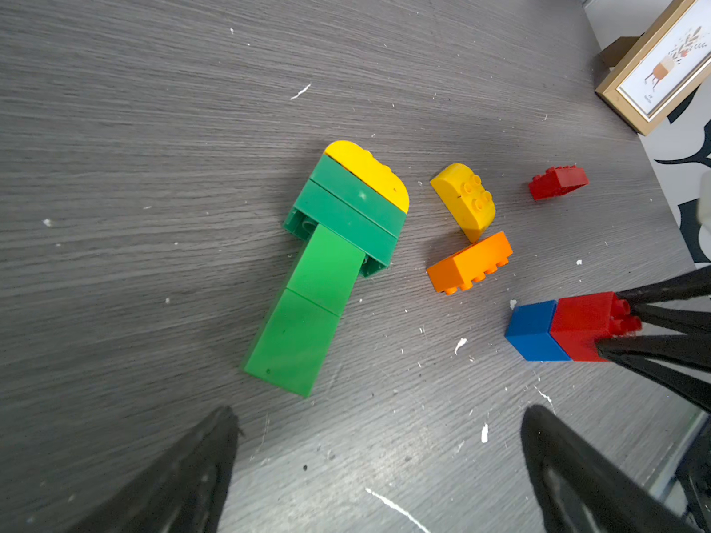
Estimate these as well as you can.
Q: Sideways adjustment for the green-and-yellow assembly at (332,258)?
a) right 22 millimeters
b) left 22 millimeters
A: b
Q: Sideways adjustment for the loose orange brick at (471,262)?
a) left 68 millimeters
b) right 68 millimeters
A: b
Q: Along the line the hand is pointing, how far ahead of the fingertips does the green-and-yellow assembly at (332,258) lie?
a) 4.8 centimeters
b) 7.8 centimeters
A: b
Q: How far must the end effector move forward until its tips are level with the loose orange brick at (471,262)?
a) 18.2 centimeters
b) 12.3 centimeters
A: b
